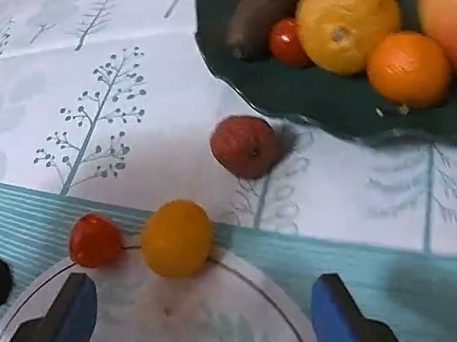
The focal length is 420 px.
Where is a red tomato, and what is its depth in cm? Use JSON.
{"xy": [95, 240], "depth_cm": 20.4}
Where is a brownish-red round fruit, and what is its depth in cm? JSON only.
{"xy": [244, 145], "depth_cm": 19.6}
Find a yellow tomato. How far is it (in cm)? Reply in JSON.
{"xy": [177, 237], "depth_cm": 18.1}
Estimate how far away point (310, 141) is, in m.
0.213
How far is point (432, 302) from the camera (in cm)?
15.0
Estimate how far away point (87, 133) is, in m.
0.280
